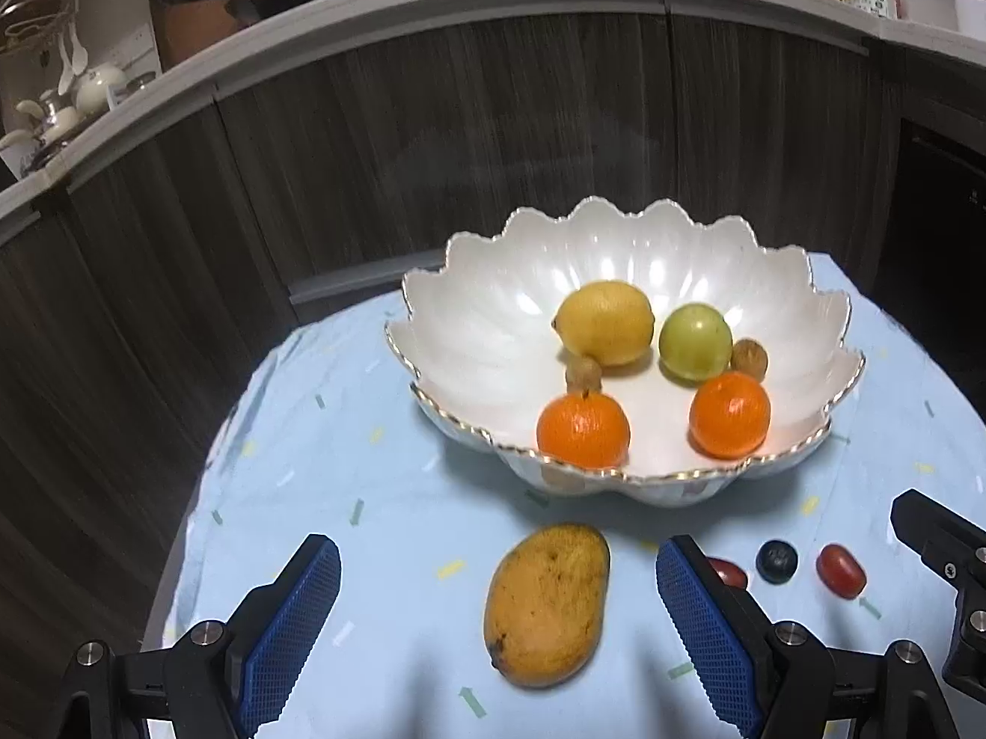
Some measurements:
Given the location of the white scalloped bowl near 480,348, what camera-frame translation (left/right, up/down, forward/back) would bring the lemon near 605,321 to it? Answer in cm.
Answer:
7.6 cm left, 1.0 cm down, 5.1 cm forward
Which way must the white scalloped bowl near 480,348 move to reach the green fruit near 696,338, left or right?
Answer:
right
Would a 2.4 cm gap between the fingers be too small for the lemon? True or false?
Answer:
true
